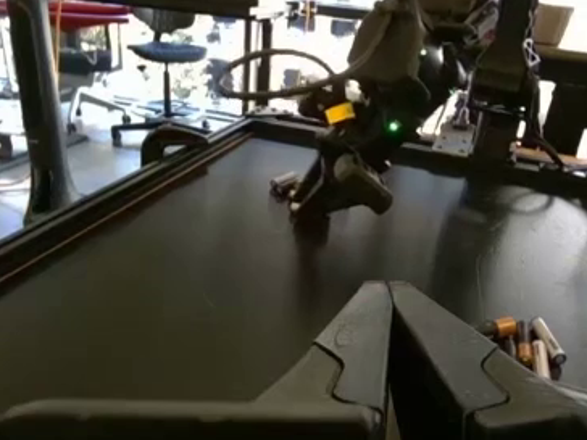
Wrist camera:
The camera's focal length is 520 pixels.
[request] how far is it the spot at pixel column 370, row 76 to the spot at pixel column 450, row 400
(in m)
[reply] 0.389
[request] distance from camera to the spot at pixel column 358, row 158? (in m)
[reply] 0.483
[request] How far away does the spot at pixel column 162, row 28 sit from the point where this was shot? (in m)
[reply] 3.434
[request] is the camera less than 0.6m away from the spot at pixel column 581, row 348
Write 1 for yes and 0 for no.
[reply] 1
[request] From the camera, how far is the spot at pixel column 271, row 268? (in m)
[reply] 0.456
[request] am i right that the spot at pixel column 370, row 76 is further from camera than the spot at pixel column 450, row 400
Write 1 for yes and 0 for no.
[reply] 1
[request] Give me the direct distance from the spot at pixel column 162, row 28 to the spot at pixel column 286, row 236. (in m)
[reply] 3.297
